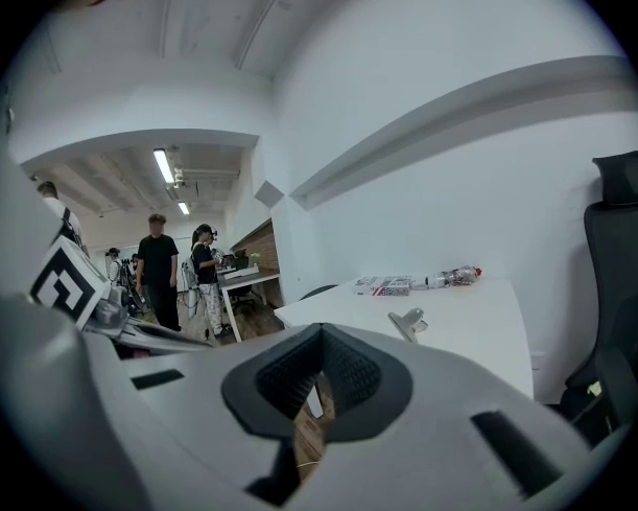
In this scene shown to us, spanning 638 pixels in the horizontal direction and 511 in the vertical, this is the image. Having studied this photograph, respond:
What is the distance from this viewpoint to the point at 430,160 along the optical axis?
54.7cm

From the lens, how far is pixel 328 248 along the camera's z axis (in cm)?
124.3

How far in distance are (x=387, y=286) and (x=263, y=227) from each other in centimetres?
218.2

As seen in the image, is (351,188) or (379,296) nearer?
(379,296)

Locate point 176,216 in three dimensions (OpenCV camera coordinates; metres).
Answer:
(-4.920, -1.274, 4.250)

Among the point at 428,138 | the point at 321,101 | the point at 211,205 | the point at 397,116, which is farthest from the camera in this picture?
the point at 211,205

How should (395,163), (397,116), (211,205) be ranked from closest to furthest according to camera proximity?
(397,116) → (395,163) → (211,205)

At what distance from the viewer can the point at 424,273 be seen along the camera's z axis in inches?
26.95

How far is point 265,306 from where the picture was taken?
2880 mm

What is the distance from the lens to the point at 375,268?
36.27 inches

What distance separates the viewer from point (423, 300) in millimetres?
499

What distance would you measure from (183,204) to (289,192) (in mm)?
4776

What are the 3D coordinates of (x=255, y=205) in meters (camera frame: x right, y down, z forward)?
(-0.995, -0.774, 2.274)

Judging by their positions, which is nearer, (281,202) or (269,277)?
(281,202)

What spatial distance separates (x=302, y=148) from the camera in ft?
3.372

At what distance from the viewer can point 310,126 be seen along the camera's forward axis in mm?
907

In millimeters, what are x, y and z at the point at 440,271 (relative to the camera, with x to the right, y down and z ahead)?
(561, 79, 621)

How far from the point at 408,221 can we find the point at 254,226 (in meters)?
2.345

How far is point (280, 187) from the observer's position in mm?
1256

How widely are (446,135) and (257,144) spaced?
1.549m

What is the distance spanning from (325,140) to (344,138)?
6.51 inches

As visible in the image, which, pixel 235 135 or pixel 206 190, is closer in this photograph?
pixel 235 135

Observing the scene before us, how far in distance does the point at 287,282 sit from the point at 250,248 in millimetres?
2225
